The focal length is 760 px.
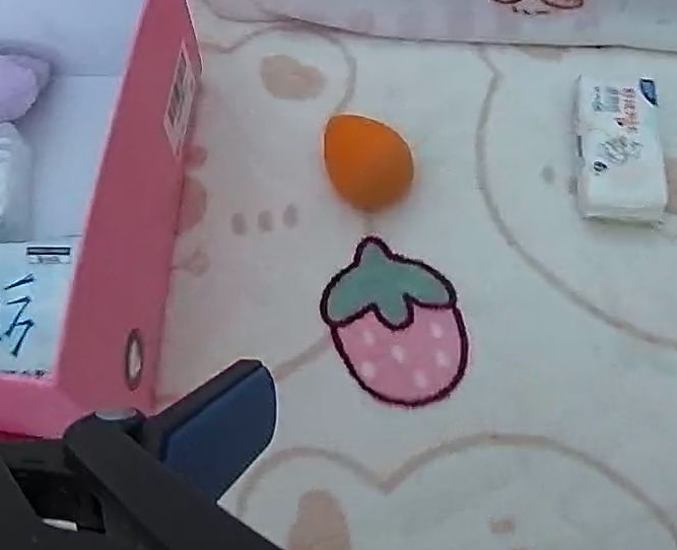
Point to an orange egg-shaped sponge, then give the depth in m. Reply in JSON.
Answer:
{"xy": [367, 160], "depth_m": 0.353}

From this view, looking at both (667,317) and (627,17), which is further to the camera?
(627,17)

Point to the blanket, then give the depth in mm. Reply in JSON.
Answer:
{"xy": [548, 297], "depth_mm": 349}

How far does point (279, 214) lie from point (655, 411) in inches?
7.99

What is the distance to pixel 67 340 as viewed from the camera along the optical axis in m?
0.241

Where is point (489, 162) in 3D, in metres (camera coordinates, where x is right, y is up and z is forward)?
(0.077, 0.058, 0.381)

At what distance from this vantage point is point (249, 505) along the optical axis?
0.318 m

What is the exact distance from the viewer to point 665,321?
13.37 inches

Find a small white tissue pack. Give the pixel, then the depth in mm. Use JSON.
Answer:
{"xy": [621, 150], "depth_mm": 361}

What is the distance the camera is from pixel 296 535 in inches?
12.23

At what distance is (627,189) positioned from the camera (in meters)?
0.354

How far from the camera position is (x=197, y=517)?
7.9 cm

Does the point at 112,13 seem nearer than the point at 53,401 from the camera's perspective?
No

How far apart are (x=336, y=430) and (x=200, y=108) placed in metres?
0.189

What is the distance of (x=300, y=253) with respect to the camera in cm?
36.8

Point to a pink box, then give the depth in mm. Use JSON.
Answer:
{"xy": [117, 216], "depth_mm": 283}

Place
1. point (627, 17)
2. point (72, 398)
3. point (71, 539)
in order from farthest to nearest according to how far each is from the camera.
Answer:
point (627, 17) → point (72, 398) → point (71, 539)

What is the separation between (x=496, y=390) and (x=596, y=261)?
0.276ft

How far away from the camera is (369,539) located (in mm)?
308

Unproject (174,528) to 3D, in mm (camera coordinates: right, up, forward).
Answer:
(-18, -27, 77)

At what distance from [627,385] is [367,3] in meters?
0.244
